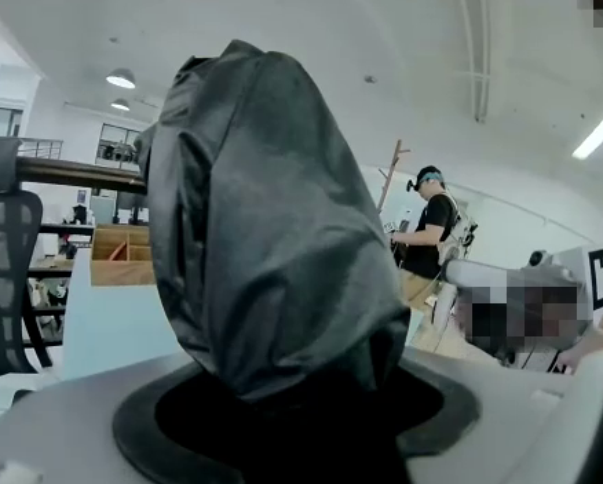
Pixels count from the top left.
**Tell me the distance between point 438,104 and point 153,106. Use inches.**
~250.8 in

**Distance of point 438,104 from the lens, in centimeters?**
Depth: 291.7 cm.

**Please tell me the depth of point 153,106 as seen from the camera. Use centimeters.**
Roughly 405.2 cm from the viewpoint.

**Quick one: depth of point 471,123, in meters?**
Its depth is about 2.746 m.

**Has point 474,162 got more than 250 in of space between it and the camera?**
No.

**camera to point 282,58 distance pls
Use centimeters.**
It's 6.9 cm away.

